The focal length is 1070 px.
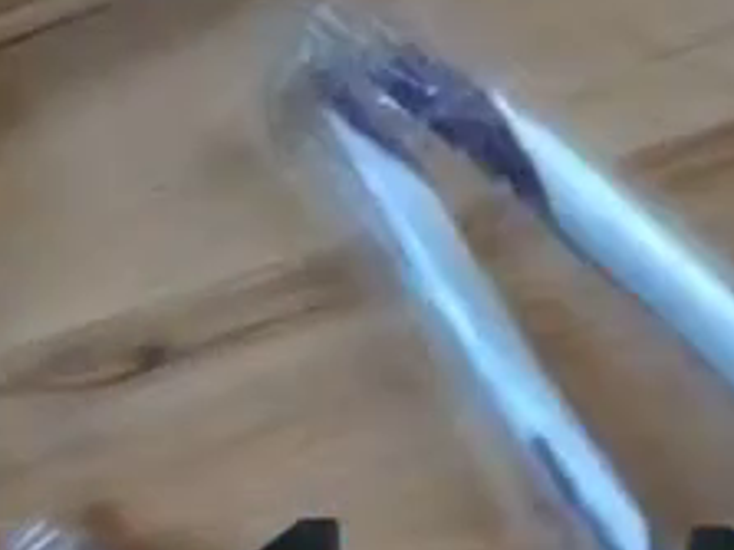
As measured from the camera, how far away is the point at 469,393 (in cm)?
15.4

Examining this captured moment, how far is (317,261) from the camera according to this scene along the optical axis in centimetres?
15.1

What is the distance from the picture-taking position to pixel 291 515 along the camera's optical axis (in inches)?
6.44

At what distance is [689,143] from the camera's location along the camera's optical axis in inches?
5.59

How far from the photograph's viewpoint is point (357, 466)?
0.525 ft

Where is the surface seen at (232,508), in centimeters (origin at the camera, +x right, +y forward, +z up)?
(-2.1, 16.3, -3.6)

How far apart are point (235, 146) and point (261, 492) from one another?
0.05 m

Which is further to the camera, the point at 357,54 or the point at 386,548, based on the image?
the point at 386,548

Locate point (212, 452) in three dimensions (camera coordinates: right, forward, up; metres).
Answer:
(-0.023, 0.161, -0.027)

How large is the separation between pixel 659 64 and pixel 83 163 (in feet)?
0.26

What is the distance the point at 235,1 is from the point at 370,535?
8.0cm

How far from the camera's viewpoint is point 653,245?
14.5cm

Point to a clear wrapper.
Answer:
(478, 327)

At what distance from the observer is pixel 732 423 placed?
150 mm

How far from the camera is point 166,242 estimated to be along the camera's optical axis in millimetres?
152

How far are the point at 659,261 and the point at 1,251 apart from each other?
9.2 cm
